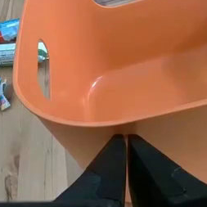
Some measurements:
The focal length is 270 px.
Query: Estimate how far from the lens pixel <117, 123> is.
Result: 10.9 centimeters.
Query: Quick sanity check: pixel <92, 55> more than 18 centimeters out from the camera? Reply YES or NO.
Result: YES.
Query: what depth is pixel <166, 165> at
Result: 7.6 centimeters.
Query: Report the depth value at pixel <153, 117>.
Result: 10.9 centimeters.
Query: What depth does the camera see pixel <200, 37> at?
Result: 29.6 centimeters.
